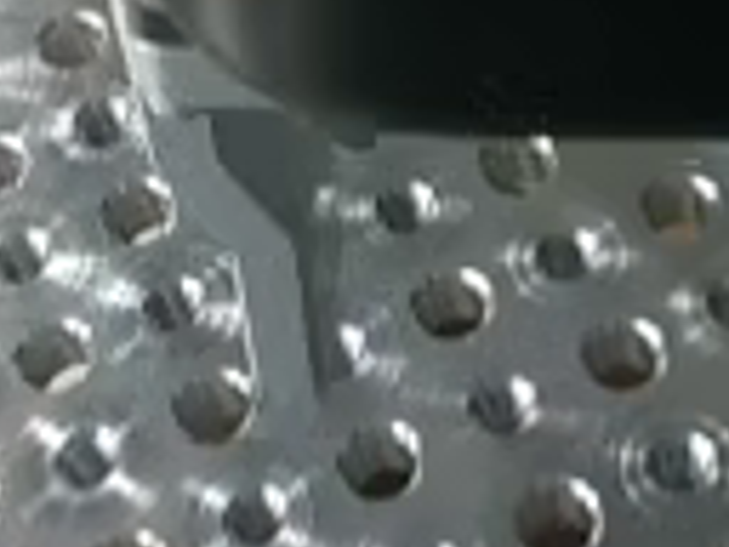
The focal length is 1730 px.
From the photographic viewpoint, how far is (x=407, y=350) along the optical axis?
19.2cm

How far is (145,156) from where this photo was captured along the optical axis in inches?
8.34

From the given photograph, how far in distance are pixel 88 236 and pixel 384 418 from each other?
4.4 cm

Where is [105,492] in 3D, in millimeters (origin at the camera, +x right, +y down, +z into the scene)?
(-28, 24, 189)

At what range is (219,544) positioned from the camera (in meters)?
0.184

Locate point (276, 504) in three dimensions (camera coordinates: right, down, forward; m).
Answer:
(-0.009, 0.024, 0.185)

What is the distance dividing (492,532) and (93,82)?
80mm

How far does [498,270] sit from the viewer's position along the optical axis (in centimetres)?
19.5

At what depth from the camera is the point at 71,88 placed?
8.62 inches

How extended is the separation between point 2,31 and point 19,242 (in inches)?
1.28

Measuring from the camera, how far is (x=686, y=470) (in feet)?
0.588

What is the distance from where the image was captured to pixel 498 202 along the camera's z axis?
200 mm

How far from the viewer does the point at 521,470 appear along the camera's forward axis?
182 millimetres

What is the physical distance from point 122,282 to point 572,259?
5.2 centimetres

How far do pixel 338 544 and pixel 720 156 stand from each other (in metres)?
0.063

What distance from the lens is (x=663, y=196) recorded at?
19.7cm

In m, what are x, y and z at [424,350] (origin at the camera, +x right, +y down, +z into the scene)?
(0.007, 0.009, 0.191)
